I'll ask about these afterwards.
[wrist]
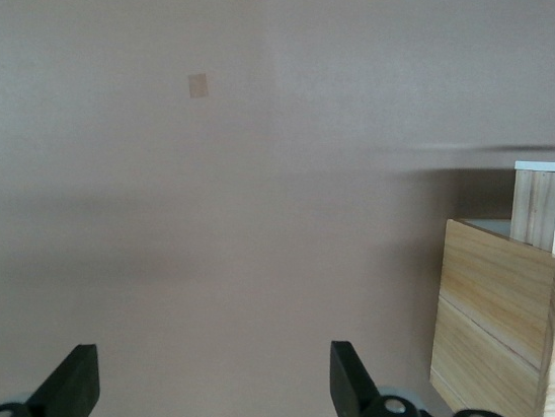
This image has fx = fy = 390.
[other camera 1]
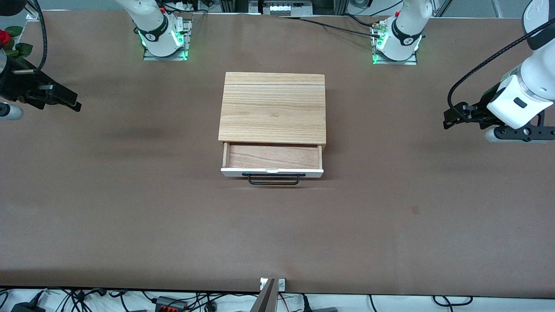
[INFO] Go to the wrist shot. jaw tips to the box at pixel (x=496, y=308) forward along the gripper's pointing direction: 11.0 inches
